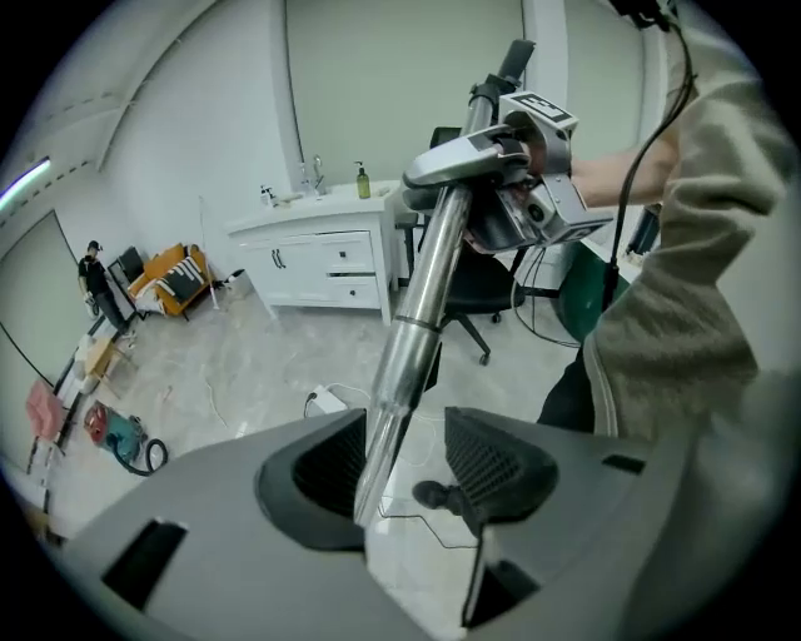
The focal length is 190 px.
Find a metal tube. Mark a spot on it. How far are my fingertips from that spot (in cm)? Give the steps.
Where the fingertips would meet: pixel (417, 406), depth ≈ 11.0 cm
Metal tube: pixel (409, 351), depth ≈ 11.7 cm
Ahead = object depth - fingertip depth = 11.7 - 11.0 = 0.7 cm
Right of the fingertips ≈ -0.5 cm
Down from the fingertips ≈ -3.4 cm
Total distance = √(ahead² + right² + down²) = √(0.7² + (-0.5)² + (-3.4)²) = 3.5 cm
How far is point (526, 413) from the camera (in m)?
0.83
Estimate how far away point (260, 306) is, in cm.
151.5
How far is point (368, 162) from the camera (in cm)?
107.7
